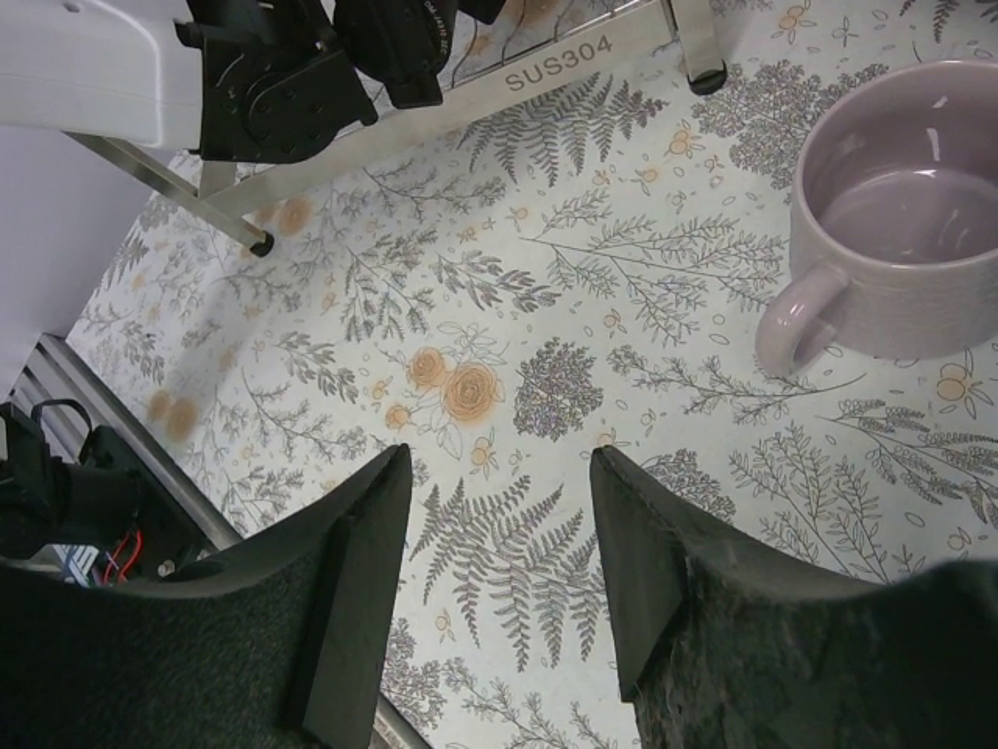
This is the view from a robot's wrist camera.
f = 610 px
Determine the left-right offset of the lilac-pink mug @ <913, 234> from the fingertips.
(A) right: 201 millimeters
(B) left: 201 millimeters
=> (A) right: 201 millimeters
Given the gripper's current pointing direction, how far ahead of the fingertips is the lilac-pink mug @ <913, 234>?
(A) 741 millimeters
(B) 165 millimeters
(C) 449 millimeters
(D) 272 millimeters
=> (B) 165 millimeters
